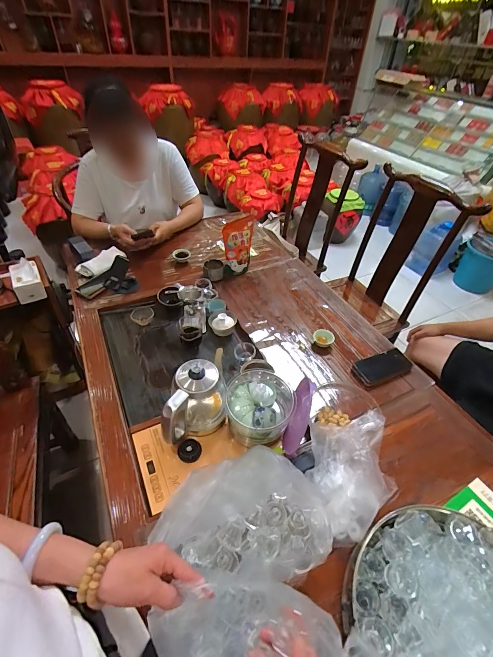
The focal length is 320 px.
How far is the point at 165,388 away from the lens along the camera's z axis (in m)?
0.86

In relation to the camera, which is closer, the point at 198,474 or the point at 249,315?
the point at 198,474

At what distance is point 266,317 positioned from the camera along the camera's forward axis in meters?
1.02

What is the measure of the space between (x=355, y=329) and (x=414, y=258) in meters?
1.75

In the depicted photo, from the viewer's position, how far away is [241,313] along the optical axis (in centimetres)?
112.0

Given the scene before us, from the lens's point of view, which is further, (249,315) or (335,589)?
(249,315)

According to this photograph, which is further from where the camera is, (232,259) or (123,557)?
(232,259)

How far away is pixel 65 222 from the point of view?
1.86 m

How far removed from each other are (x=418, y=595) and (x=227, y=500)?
319mm

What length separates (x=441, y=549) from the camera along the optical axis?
521 millimetres

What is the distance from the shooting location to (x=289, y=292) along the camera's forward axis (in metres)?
1.11

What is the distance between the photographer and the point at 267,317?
1021mm

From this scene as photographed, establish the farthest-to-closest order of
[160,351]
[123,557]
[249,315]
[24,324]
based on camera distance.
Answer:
1. [24,324]
2. [249,315]
3. [160,351]
4. [123,557]

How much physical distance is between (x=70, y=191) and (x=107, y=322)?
4.810 feet

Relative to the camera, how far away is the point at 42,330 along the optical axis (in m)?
1.33

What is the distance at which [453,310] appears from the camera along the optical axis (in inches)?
82.93

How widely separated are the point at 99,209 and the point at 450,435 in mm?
1492

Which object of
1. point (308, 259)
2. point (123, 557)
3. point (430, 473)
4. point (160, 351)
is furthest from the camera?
point (308, 259)

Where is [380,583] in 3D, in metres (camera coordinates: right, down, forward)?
(0.212, 0.405, 0.507)

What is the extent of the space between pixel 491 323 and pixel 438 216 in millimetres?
1500

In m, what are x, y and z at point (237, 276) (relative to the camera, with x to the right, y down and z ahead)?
(-0.033, -0.194, 1.187)

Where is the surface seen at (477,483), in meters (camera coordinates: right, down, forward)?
(0.484, 0.325, 0.669)

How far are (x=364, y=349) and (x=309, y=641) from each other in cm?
71.6
